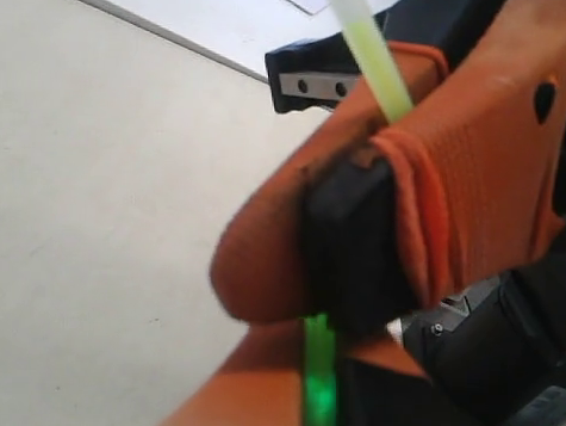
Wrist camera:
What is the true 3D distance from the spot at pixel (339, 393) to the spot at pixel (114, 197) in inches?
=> 15.1 inches
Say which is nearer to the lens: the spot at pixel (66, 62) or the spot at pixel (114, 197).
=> the spot at pixel (114, 197)
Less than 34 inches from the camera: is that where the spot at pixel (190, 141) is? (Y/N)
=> Y
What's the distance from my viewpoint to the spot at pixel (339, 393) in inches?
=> 3.1 inches
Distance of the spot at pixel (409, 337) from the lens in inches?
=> 17.7 inches
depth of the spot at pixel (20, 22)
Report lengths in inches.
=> 20.4 inches
